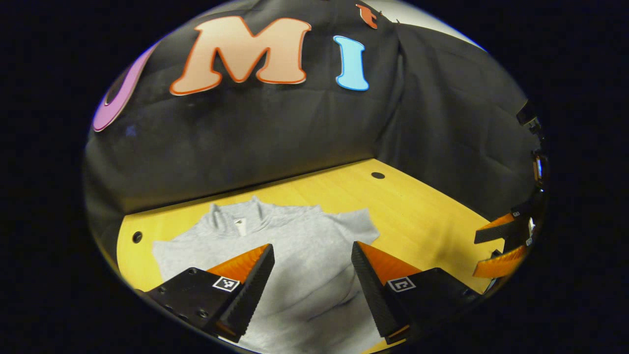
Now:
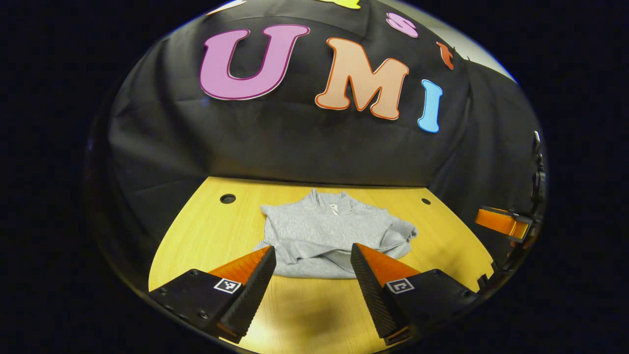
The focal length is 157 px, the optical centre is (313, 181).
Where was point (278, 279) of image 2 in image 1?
out of view
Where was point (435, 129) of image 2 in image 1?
[364, 86]
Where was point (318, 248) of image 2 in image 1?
hidden
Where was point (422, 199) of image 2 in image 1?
[373, 174]
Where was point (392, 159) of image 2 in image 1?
[311, 133]
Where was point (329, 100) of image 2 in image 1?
[190, 83]
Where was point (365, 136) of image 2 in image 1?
[258, 113]
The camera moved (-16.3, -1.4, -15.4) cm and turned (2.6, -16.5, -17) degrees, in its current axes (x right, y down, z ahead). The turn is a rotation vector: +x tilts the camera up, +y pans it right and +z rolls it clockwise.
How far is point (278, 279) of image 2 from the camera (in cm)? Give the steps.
Same point in image 1: out of view, so can't triangulate
Estimated depth ≈ 25.6 cm
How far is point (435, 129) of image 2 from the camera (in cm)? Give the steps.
Same point in image 1: (364, 86)
Lens distortion: too large to triangulate
Estimated depth ≈ 51.9 cm
